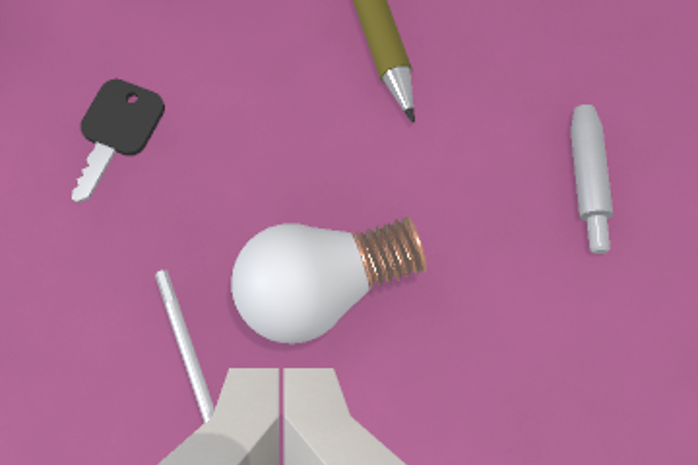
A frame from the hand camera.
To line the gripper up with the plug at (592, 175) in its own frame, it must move 0.02 m up.
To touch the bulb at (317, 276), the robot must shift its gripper 0.01 m right, 0.00 m up and 0.06 m forward.
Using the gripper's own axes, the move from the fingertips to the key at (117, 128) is 0.05 m left, 0.03 m up and 0.13 m forward.
